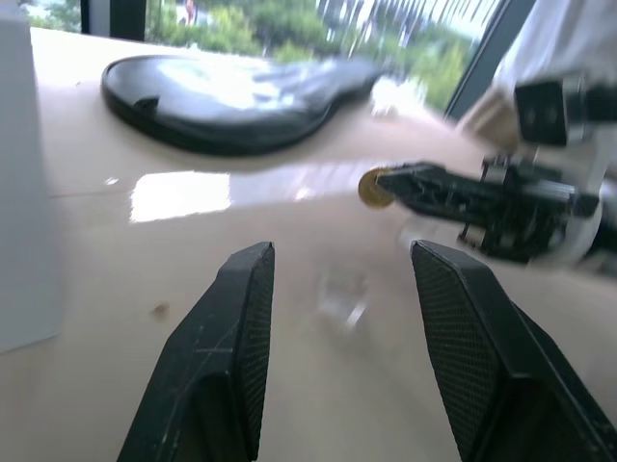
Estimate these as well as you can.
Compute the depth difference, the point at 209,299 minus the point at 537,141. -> -14.1 centimetres
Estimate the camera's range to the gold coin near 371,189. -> 20.9 centimetres
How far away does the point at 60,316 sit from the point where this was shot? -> 19.1 centimetres
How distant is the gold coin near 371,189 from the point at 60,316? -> 17.5 centimetres
